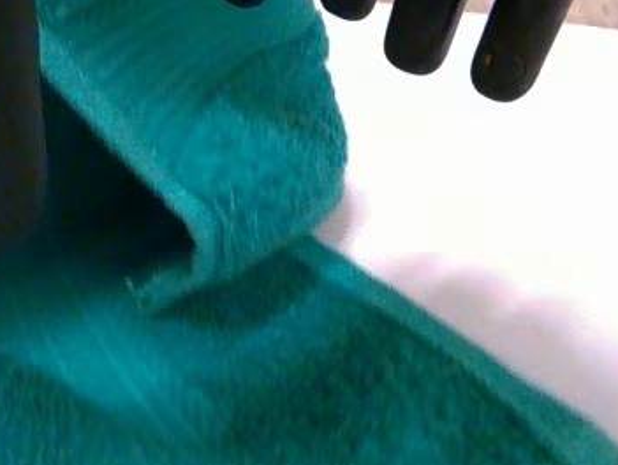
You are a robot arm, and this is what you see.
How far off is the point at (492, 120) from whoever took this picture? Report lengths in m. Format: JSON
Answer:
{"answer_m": 0.344}
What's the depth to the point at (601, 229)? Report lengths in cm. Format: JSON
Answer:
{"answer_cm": 24.0}
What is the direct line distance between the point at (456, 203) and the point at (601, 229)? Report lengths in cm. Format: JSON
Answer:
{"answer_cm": 4.8}
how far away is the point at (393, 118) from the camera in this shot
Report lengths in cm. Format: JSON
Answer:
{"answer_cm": 34.1}
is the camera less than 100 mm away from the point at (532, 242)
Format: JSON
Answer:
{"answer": false}
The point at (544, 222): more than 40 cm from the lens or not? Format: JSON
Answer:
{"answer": false}
